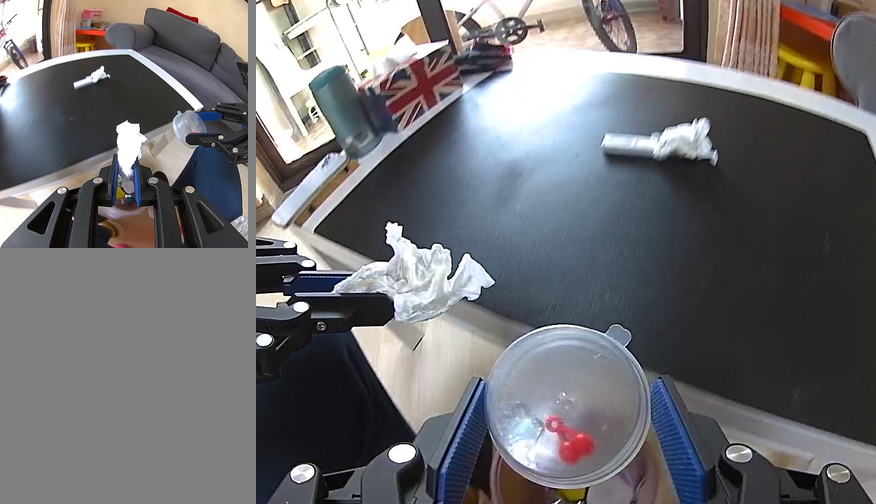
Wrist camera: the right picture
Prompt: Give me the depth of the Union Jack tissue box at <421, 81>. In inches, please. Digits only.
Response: 20.2

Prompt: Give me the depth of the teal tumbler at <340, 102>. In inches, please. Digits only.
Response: 16.7

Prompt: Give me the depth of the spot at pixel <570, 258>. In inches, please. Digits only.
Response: 11.0

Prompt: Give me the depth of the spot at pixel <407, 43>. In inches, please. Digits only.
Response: 20.1

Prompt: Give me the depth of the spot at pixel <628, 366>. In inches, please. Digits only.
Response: 4.2

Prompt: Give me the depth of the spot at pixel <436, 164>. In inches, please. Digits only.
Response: 16.4

